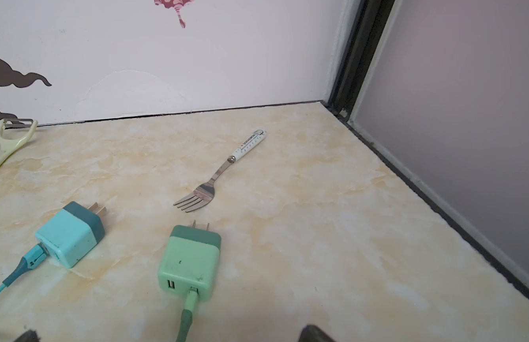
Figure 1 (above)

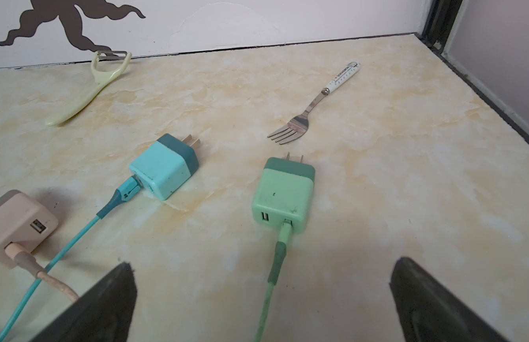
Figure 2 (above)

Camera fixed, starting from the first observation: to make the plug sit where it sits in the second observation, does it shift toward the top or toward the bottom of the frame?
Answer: toward the top
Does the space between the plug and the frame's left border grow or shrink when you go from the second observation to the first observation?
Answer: shrink
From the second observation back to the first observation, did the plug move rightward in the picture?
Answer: no
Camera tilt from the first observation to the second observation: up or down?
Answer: down
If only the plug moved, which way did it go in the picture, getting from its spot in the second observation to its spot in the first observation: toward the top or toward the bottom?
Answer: toward the bottom
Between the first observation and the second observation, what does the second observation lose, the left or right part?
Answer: right
